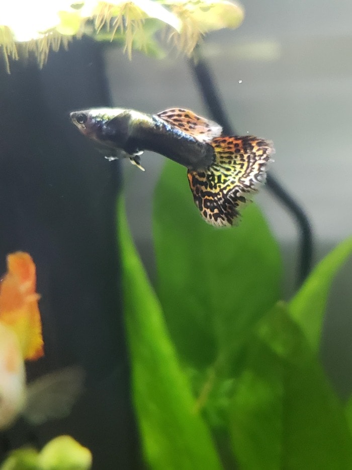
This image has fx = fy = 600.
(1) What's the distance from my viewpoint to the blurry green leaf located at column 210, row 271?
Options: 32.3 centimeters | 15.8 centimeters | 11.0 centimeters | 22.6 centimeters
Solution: 15.8 centimeters
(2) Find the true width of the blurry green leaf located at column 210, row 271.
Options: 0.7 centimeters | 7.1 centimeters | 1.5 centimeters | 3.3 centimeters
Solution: 3.3 centimeters
